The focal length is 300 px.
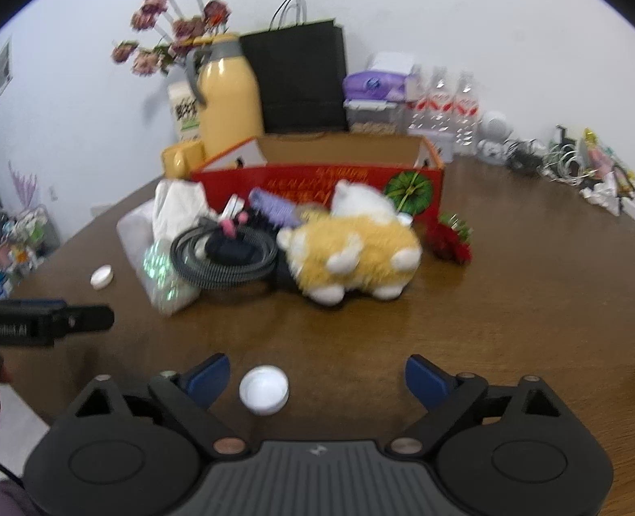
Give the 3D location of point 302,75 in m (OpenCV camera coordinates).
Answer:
(-0.035, -0.422, 0.600)

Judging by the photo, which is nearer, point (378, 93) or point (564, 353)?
point (564, 353)

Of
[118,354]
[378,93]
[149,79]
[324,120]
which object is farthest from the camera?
[149,79]

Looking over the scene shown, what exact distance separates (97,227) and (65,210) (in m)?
1.261

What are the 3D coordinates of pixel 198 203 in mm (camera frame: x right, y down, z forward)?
(-139, -66, 330)

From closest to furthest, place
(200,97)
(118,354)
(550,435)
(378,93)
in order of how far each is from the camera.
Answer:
(550,435) → (118,354) → (200,97) → (378,93)

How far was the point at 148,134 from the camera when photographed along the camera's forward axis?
0.889 metres

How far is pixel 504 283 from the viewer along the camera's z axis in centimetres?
24.9

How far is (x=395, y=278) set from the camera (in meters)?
0.222

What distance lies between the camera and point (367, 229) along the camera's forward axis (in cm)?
21.8

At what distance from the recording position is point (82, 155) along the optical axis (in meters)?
1.004

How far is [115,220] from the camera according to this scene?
479 millimetres

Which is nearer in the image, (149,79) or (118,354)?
(118,354)

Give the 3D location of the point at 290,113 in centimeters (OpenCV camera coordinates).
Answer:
(-6.5, -34.6, 65.8)

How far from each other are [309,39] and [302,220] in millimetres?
526

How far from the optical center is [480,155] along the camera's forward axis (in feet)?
2.133

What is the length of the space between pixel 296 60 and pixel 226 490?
2.422 feet

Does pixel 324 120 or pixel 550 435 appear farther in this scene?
pixel 324 120

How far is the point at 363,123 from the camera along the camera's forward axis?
61.5cm

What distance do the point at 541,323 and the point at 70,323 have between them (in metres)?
0.356

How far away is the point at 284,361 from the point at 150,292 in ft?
0.433

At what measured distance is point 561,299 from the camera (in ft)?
0.731

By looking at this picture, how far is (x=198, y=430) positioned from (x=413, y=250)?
19.2cm
